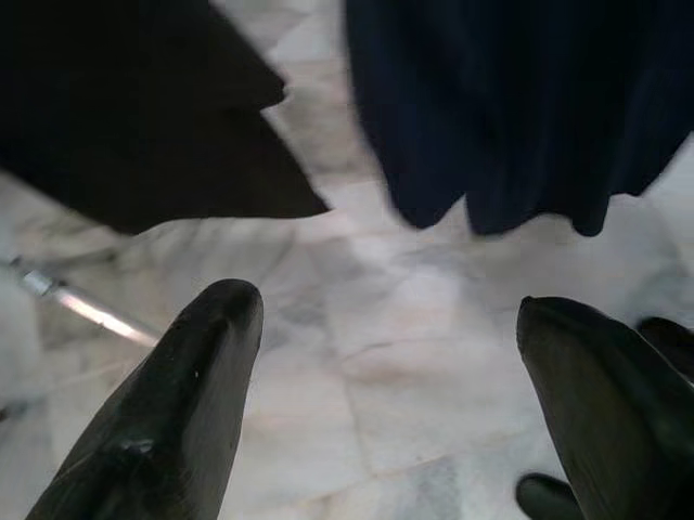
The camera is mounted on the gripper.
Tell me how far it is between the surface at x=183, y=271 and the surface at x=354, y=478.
Close to 529 millimetres.
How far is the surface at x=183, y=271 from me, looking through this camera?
It's about 931 millimetres away.
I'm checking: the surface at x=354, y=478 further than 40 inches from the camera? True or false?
False
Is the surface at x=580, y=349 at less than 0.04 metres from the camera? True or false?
False
